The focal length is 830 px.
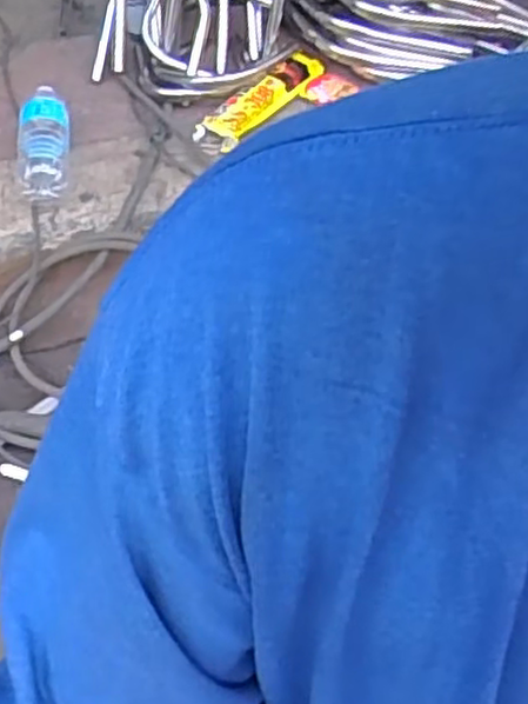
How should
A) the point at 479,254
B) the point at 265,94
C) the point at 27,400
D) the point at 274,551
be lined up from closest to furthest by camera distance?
1. the point at 479,254
2. the point at 274,551
3. the point at 27,400
4. the point at 265,94

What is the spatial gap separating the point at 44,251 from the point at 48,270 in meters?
0.028

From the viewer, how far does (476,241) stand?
189 millimetres

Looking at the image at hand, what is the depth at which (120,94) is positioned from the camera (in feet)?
4.226

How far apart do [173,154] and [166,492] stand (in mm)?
1022

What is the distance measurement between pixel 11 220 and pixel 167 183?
23.1cm

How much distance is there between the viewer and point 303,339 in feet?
0.648

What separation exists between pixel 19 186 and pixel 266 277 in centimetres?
105.4

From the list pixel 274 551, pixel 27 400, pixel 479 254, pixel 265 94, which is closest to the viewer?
pixel 479 254

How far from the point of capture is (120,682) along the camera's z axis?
0.290 metres

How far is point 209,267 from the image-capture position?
200 mm

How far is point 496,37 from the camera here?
4.226ft

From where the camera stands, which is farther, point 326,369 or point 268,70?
point 268,70

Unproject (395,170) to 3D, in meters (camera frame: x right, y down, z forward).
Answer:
(0.030, -0.042, 0.191)

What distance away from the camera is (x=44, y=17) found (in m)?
1.454

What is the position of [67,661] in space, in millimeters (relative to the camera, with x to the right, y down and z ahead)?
(-72, 112, 306)

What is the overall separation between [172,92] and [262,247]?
113.1 cm

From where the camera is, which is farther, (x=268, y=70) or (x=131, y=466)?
(x=268, y=70)

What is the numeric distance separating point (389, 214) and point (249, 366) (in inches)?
1.92

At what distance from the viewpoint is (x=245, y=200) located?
20.1 cm

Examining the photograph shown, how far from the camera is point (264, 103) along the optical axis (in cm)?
124.8

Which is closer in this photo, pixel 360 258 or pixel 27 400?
pixel 360 258

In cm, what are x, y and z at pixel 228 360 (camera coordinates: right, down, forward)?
(-0.9, 0.2, 20.3)
